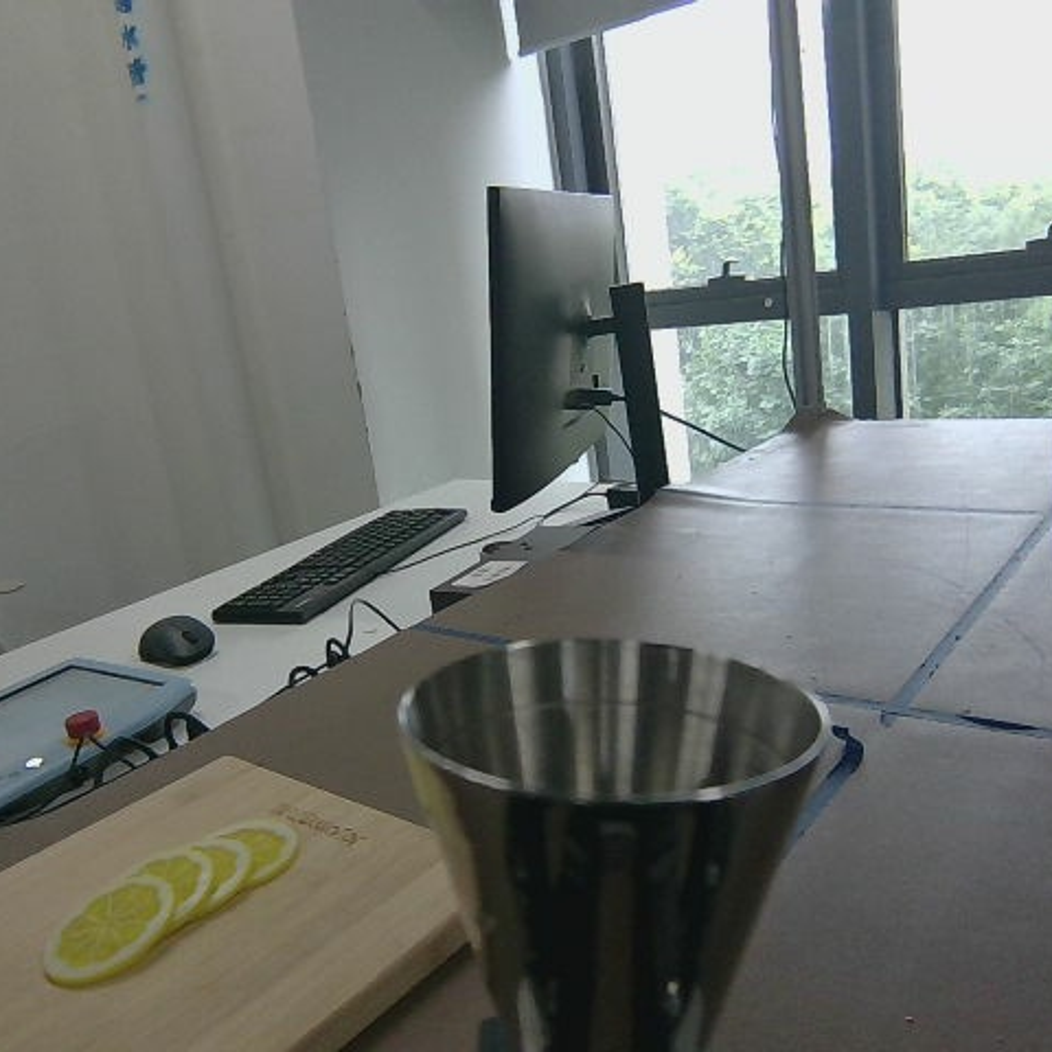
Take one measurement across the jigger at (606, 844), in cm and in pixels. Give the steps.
Real size ~ 3.8 cm
Opposite edges: (439, 844), (790, 844)
Size in pixels = 790 - 439 = 351 px
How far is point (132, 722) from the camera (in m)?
0.923
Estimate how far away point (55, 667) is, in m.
1.092
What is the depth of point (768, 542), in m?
0.926
